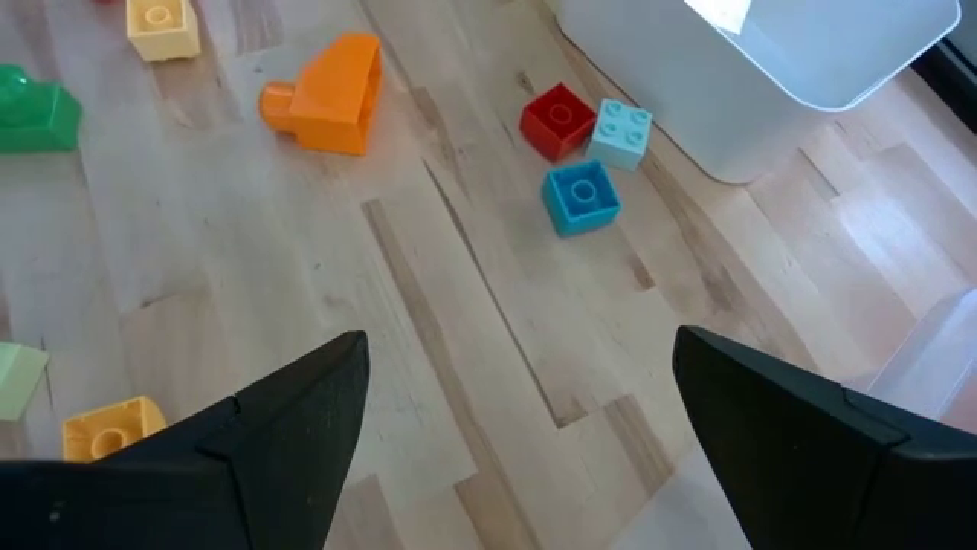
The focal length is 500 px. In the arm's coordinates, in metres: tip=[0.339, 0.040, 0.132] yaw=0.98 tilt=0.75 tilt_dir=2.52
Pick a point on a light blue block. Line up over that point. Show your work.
Light blue block: at (622, 132)
Where the gripper would land: (500, 424)
Offset right in the picture ≈ 0.071 m
Offset up in the picture ≈ 0.162 m
Picture right, in the arm's axes = (cos(yaw), sin(yaw)) = (cos(0.98), sin(0.98)) = (0.557, 0.830)
Picture up, in the arm's axes = (-sin(yaw), cos(yaw)) = (-0.830, 0.557)
Move = offset right * picture right + offset up * picture up = 0.071 * (0.557, 0.830) + 0.162 * (-0.830, 0.557) = (-0.095, 0.149) m
Goal = tip + move = (0.339, 0.040) + (-0.095, 0.149) = (0.244, 0.189) m
Distance to move = sqrt((-0.095)^2 + 0.149^2) = 0.177 m
Already lined up (within 0.02 m)? 0.177 >= 0.02, so no
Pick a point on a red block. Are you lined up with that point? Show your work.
Red block: at (557, 122)
Where the gripper would land: (500, 424)
Offset right in the picture ≈ 0.033 m
Offset up in the picture ≈ 0.164 m
Picture right, in the arm's axes = (cos(yaw), sin(yaw)) = (cos(0.98), sin(0.98)) = (0.557, 0.830)
Picture up, in the arm's axes = (-sin(yaw), cos(yaw)) = (-0.830, 0.557)
Move = offset right * picture right + offset up * picture up = 0.033 * (0.557, 0.830) + 0.164 * (-0.830, 0.557) = (-0.118, 0.119) m
Goal = tip + move = (0.339, 0.040) + (-0.118, 0.119) = (0.221, 0.159) m
Distance to move = sqrt((-0.118)^2 + 0.119^2) = 0.168 m
Lined up (within 0.02 m)? 0.168 >= 0.02, so no
